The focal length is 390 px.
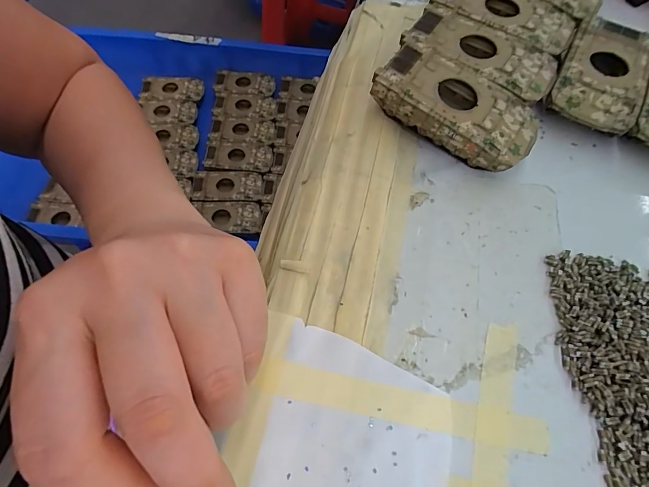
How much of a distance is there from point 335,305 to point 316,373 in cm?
3.3

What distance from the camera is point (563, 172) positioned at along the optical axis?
9.70 inches

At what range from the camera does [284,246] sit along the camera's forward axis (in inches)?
8.19

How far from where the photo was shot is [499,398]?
182mm

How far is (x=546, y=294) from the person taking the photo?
0.206 m

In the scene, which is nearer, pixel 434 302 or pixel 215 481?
pixel 215 481

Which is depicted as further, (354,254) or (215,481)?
(354,254)

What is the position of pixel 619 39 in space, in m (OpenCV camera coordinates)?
(0.199, -0.137, 0.265)

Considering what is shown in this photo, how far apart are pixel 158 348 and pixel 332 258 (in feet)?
0.360

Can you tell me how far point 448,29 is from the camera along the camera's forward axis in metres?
0.265

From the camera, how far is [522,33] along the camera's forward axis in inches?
10.49

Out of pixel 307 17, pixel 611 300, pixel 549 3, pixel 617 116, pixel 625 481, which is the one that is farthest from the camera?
pixel 307 17

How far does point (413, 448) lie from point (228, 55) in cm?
65.3

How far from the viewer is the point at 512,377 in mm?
186

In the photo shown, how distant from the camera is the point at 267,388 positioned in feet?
0.577

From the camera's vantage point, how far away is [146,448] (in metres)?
0.098

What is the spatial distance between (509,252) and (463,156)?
0.063 metres

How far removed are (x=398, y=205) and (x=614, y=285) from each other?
0.384 feet

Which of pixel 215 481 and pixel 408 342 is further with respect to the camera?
pixel 408 342

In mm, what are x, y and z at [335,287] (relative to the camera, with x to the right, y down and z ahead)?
(6, 22, 196)

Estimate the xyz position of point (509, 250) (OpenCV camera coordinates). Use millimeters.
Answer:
(102, 4, 218)

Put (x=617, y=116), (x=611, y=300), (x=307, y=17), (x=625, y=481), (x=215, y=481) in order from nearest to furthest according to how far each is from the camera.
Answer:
1. (x=215, y=481)
2. (x=625, y=481)
3. (x=611, y=300)
4. (x=617, y=116)
5. (x=307, y=17)

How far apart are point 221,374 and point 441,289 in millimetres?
126
